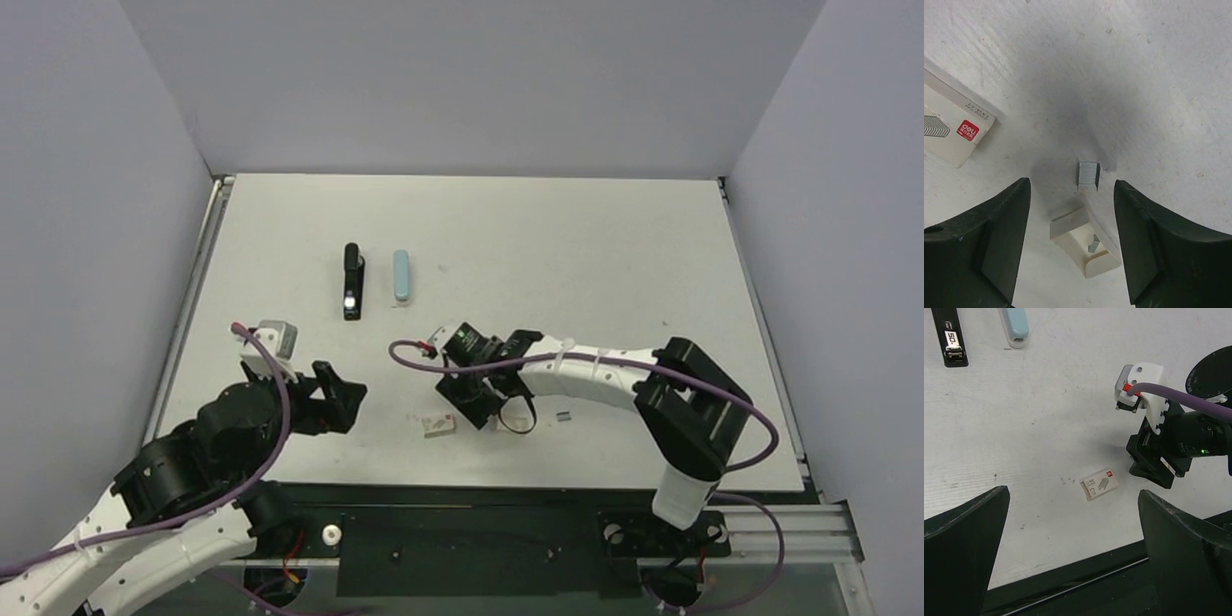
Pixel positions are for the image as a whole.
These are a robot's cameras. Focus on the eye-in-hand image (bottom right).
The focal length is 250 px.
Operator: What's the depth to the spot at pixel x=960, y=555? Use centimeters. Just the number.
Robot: 9.2
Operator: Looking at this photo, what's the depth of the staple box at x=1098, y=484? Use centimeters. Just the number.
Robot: 37.9
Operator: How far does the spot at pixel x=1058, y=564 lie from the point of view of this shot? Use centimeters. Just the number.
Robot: 34.5
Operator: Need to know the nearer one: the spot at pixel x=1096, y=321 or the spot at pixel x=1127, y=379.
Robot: spot at pixel x=1127, y=379
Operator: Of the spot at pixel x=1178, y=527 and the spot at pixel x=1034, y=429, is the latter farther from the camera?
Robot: Yes
